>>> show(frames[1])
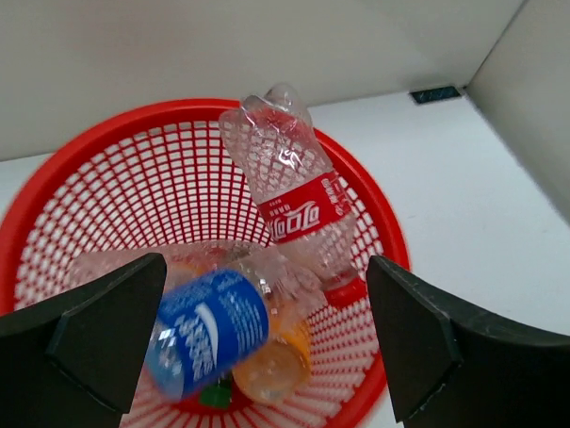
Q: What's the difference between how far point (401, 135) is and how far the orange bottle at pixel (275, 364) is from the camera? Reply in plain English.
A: The depth gap between the orange bottle at pixel (275, 364) and the farther point (401, 135) is 299 millimeters.
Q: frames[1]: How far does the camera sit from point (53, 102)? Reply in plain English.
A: The camera is separated from point (53, 102) by 452 millimeters.
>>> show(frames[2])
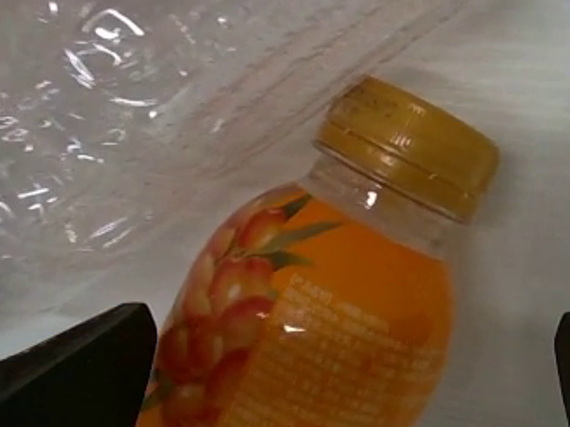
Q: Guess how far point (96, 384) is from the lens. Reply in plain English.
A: From the viewpoint of this photo, point (96, 384) is 127 millimeters away.
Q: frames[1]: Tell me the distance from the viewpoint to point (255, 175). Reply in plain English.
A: The range from the camera to point (255, 175) is 272 millimeters.
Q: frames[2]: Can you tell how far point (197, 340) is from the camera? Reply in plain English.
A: Looking through the camera, point (197, 340) is about 139 millimeters away.
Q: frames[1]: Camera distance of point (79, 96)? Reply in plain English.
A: Judging by eye, point (79, 96) is 458 millimeters from the camera.
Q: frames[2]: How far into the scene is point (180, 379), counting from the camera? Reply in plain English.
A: The photo places point (180, 379) at a depth of 140 millimeters.
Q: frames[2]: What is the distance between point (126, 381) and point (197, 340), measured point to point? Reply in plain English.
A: The vector from point (126, 381) to point (197, 340) has a length of 17 millimeters.
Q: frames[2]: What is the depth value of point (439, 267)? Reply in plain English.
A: The photo places point (439, 267) at a depth of 146 millimeters.
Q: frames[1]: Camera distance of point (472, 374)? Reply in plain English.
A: The distance between the lens and point (472, 374) is 70 millimeters.
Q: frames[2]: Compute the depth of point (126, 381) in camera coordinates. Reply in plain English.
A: From where the picture was taken, point (126, 381) is about 141 millimeters away.
